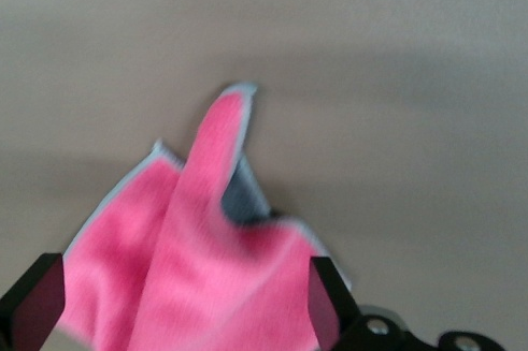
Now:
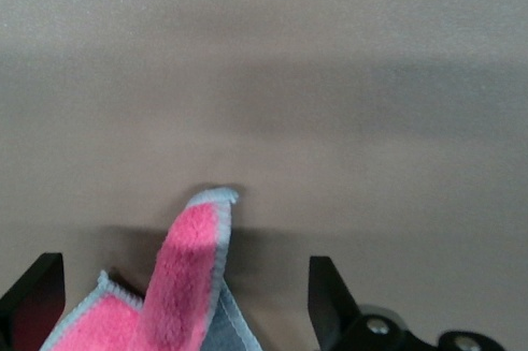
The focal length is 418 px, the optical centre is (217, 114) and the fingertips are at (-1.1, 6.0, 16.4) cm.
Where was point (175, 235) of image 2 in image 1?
[212, 114]
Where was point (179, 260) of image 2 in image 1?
[215, 128]
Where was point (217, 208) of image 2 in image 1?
[242, 96]
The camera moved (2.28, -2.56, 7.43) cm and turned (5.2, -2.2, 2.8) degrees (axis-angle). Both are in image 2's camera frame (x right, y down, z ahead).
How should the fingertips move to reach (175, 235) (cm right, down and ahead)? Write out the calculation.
Same point in image 1: (212, 114)
Lens distortion: small
With the camera's turn undone = (212, 114) rotated by (-5.2, 2.2, -2.8) degrees = (229, 152)
Disparity in y = 152 - 235 = -83 px
Pixels from centre = 152 - 114 = 38 px
Depth = (focal length * move down - pixels from centre * move ahead) / disparity = (418 * (-2.56) - 38 * 7.43) / (-83) = (-1070.08 - 282.34) / (-83) = -1352.42 / (-83) = 16.3 cm
Right of the camera = (x - centre x) * depth / focal length = (175 - 217) * 16.3 / 418 = -1.6 cm
Down from the camera = (y - centre y) * depth / focal length = (235 - 114) * 16.3 / 418 = 4.7 cm
From the fingertips = (right, down, depth) - fingertips = (-1.6, 4.7, 16.3) - (-1.1, 6.0, 16.4) = (-0.5, -1.3, -0.1) cm
Between the fingers? maybe
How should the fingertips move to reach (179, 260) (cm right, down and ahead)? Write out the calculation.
Same point in image 1: (215, 128)
Lens distortion: small
With the camera's turn undone = (215, 128) rotated by (-5.2, 2.2, -2.8) degrees = (233, 166)
Disparity in y = 166 - 260 = -94 px
Pixels from centre = 166 - 114 = 52 px
Depth = (focal length * move down - pixels from centre * move ahead) / disparity = (418 * (-2.56) - 52 * 7.43) / (-94) = (-1070.08 - 386.36) / (-94) = -1456.44 / (-94) = 15.5 cm
Right of the camera = (x - centre x) * depth / focal length = (179 - 217) * 15.5 / 418 = -1.4 cm
Down from the camera = (y - centre y) * depth / focal length = (260 - 114) * 15.5 / 418 = 5.4 cm
From the fingertips = (right, down, depth) - fingertips = (-1.4, 5.4, 15.5) - (-1.1, 6.0, 16.4) = (-0.3, -0.6, -0.9) cm
Between the fingers? yes
